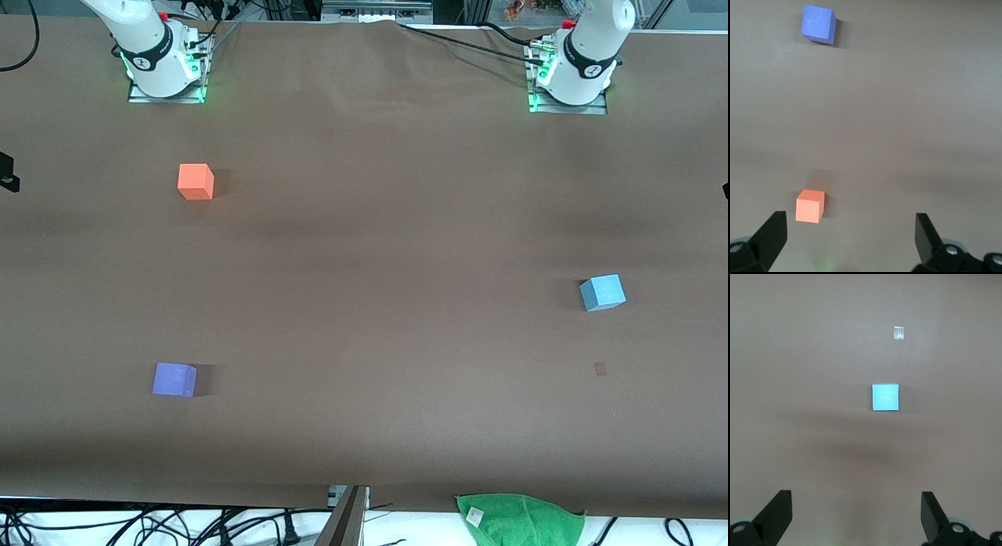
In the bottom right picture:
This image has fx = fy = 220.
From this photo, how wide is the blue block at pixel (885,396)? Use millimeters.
62 millimetres

